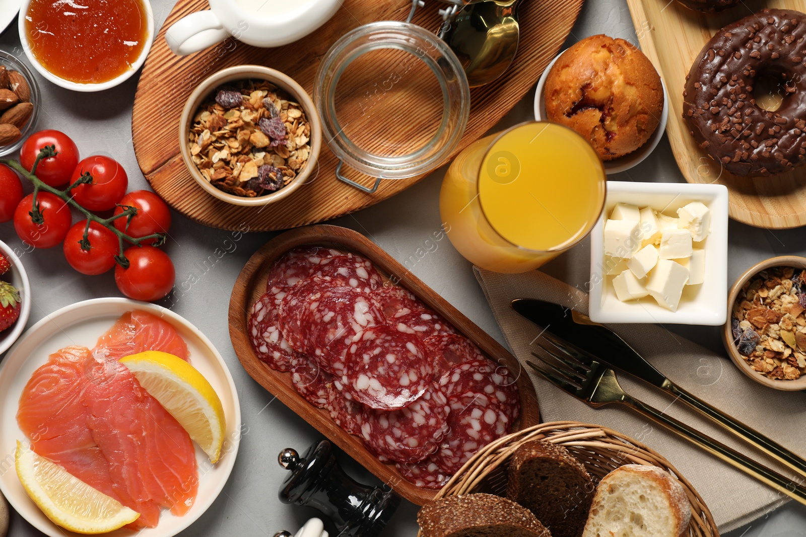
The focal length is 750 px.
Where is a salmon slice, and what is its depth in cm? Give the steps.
Location: (109, 434)
Edge pixels: (35, 371), (191, 503)
Size in the image = √((191 - 35)² + (503 - 371)²) = 204 px
Real size ≈ 14.0 cm
Distance from the camera = focal length · real size / size in the image = 750 · 14.0 / 204 = 51.5 cm
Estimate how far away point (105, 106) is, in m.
0.531
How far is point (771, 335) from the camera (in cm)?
51.5
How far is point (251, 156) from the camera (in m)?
0.480
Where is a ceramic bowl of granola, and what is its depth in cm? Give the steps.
Location: (250, 136)
Edge pixels: (187, 100), (314, 171)
Size in the image = √((314 - 187)² + (171 - 100)²) = 145 px
Real size ≈ 9.3 cm
Distance from the camera = focal length · real size / size in the image = 750 · 9.3 / 145 = 48.1 cm
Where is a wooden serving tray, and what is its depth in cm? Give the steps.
Location: (387, 269)
Edge pixels: (242, 271), (520, 428)
Size in the image = √((520 - 242)² + (428 - 271)²) = 319 px
Real size ≈ 22.1 cm
Distance from the camera = focal length · real size / size in the image = 750 · 22.1 / 319 = 52.0 cm
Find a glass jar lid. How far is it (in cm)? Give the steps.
Location: (391, 100)
Edge pixels: (375, 22), (407, 175)
Size in the image = √((407 - 375)² + (175 - 22)²) = 156 px
Real size ≈ 10.3 cm
Distance from the camera = focal length · real size / size in the image = 750 · 10.3 / 156 = 49.5 cm
